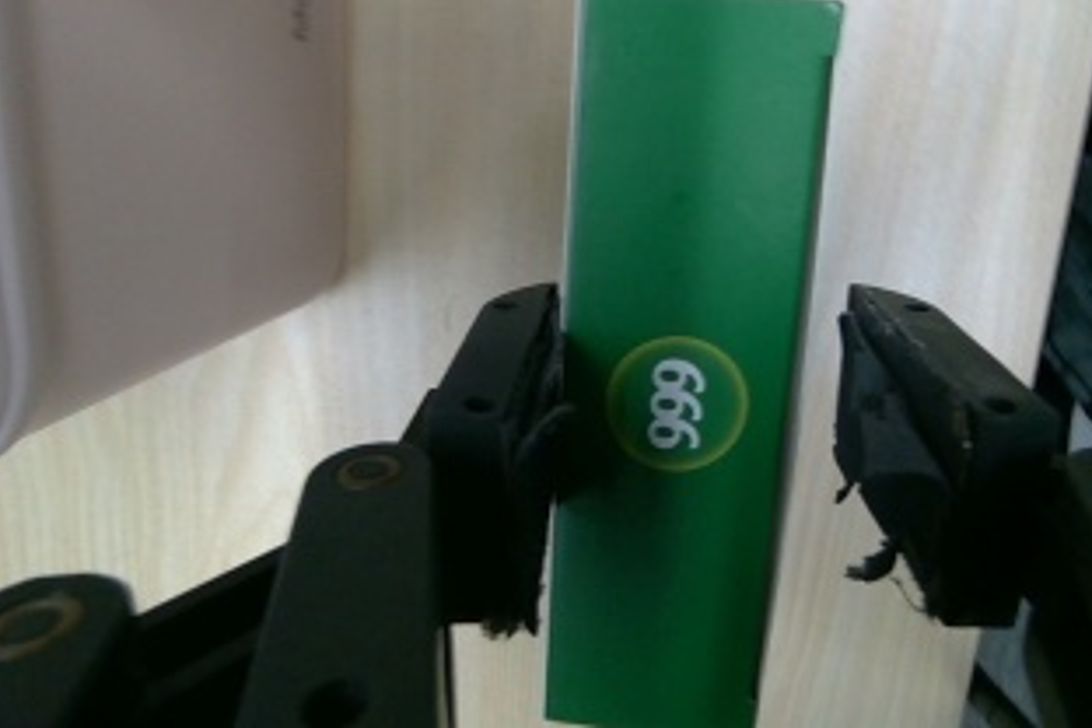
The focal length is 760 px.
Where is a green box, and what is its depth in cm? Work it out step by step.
Position in the image: (705, 64)
Edge pixels: (568, 352), (791, 366)
Span in the image = √((791 − 568)² + (366 − 352)²) = 223 px
Actual span ≈ 2.4 cm
Depth = focal length × actual span ÷ span in the image = 760 × 2.4 ÷ 223 = 8.2 cm
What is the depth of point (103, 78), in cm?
12.4
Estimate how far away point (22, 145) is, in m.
0.109
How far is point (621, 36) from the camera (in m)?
0.086
